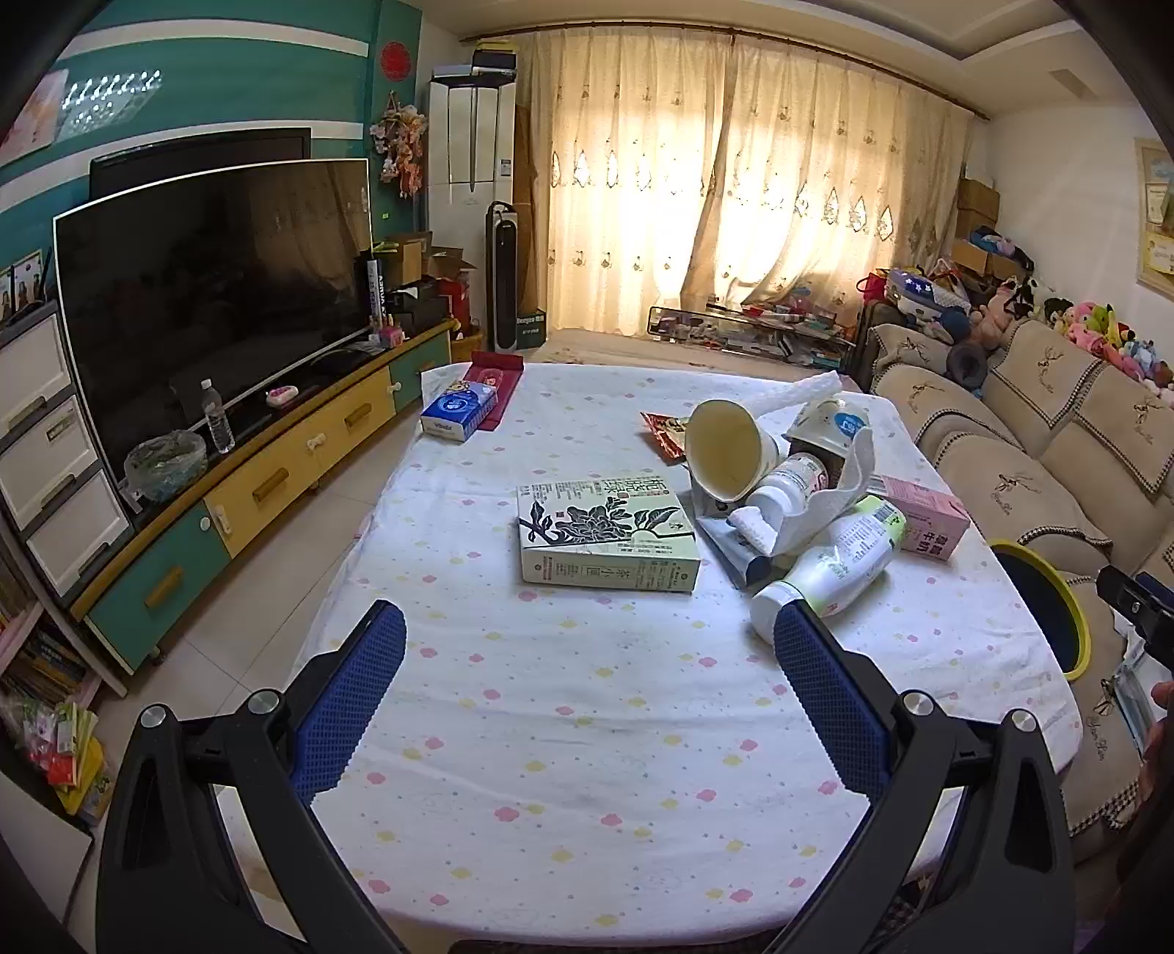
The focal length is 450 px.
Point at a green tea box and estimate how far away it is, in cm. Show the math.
Pixel: (606, 533)
Edge pixels: (518, 530), (694, 534)
Apparent size = √((694 - 518)² + (534 - 530)²) = 176 px
Actual size ≈ 12.8 cm
Distance from the camera = focal length × actual size / apparent size = 450 × 12.8 / 176 = 32.7 cm
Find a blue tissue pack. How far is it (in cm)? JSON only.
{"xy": [459, 412], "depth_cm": 46.5}
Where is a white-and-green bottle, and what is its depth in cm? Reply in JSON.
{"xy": [830, 566], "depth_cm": 27.2}
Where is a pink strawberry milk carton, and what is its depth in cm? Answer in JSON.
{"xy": [929, 518], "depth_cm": 32.9}
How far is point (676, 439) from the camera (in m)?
0.46
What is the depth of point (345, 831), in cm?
16.1
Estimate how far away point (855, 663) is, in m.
0.07
